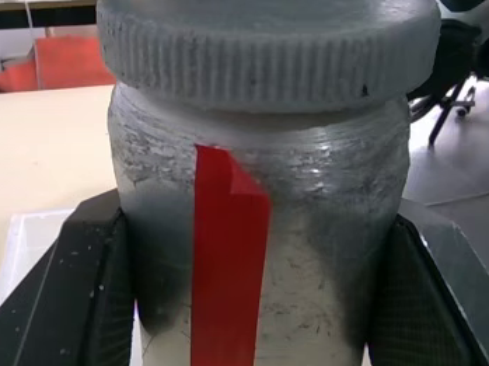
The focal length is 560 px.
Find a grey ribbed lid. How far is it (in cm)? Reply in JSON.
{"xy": [271, 28], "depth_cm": 6.2}
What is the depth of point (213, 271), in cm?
7.3
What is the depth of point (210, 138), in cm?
6.7
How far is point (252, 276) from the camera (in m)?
0.072
